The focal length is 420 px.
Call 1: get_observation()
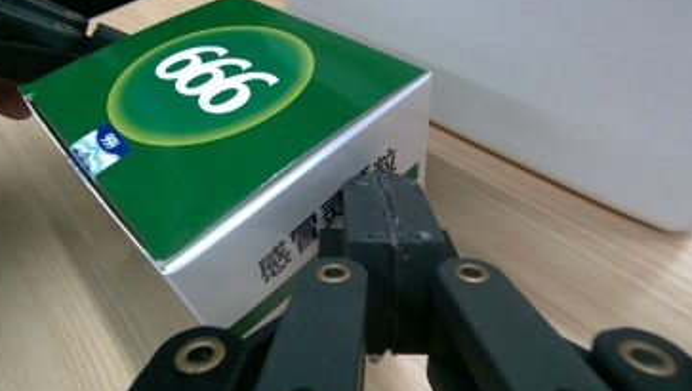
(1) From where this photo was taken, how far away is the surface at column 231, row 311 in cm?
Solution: ~10.4 centimetres
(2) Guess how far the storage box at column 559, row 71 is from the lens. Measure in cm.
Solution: ~13.6 centimetres
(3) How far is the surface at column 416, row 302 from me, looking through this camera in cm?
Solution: ~8.0 centimetres
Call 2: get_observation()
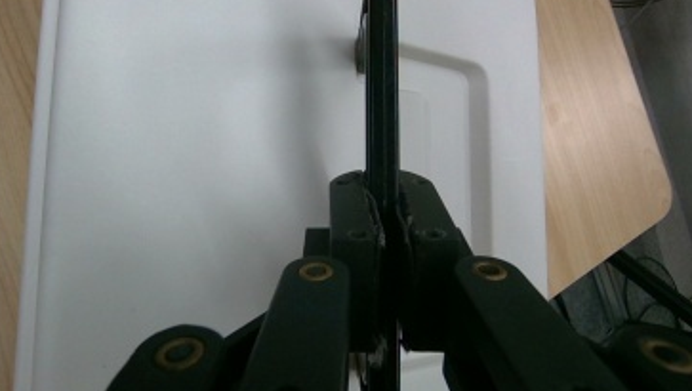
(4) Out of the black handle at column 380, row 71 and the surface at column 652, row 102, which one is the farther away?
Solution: The surface at column 652, row 102
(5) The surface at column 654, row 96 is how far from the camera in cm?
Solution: ~143.0 centimetres
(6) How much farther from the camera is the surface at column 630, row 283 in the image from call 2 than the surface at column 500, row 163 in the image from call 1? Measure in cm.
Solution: 112.6 centimetres
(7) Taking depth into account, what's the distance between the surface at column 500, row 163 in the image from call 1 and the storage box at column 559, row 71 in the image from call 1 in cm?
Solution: ~5.0 centimetres
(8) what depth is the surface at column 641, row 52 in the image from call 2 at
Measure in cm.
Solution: ~141.5 centimetres
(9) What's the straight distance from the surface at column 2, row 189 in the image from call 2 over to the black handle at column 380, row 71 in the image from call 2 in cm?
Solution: ~18.1 centimetres
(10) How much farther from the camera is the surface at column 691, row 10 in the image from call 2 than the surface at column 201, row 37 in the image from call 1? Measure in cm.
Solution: 142.3 centimetres
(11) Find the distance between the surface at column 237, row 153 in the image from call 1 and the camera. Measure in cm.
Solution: ~10.0 centimetres
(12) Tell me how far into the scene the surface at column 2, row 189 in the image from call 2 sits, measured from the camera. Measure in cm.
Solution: ~17.9 centimetres
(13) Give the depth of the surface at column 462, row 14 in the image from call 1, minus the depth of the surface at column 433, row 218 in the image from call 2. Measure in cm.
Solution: 6.5 centimetres
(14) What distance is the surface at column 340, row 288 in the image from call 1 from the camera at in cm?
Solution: ~6.8 centimetres
